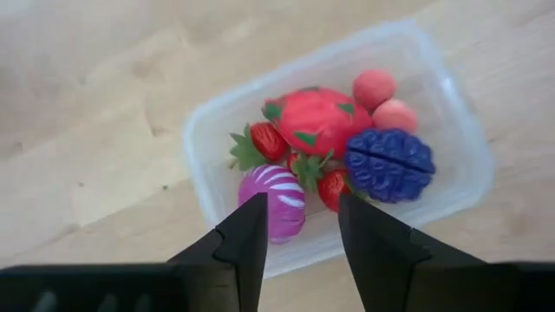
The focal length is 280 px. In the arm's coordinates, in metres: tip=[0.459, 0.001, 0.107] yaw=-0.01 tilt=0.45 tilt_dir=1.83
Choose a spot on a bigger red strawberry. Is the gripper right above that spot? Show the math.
Bigger red strawberry: pixel (316, 121)
Going straight down, the gripper lands at: (311, 194)
Gap right in the picture ≈ 0.006 m
Gap up in the picture ≈ 0.049 m
Picture right, in the arm's axes = (cos(yaw), sin(yaw)) = (cos(-0.01), sin(-0.01)) = (1.000, -0.010)
Picture up, in the arm's axes = (-sin(yaw), cos(yaw)) = (0.010, 1.000)
Move = gap right * picture right + gap up * picture up = 0.006 * (1.000, -0.010) + 0.049 * (0.010, 1.000) = (0.006, 0.049) m
Target = tip + move = (0.459, 0.001) + (0.006, 0.049) = (0.465, 0.050) m
Length of the move = sqrt(0.006^2 + 0.049^2) = 0.049 m
Lined up (within 0.02 m)? 0.049 >= 0.02, so no
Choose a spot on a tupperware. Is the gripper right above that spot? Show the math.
Tupperware: pixel (459, 121)
Going straight down, the gripper lands at: (311, 194)
Gap right in the picture ≈ 0.090 m
Gap up in the picture ≈ 0.046 m
Picture right, in the arm's axes = (cos(yaw), sin(yaw)) = (cos(-0.01), sin(-0.01)) = (1.000, -0.010)
Picture up, in the arm's axes = (-sin(yaw), cos(yaw)) = (0.010, 1.000)
Move = gap right * picture right + gap up * picture up = 0.090 * (1.000, -0.010) + 0.046 * (0.010, 1.000) = (0.090, 0.045) m
Target = tip + move = (0.459, 0.001) + (0.090, 0.045) = (0.549, 0.046) m
Length of the move = sqrt(0.090^2 + 0.045^2) = 0.101 m
Lined up (within 0.02 m)? 0.101 >= 0.02, so no
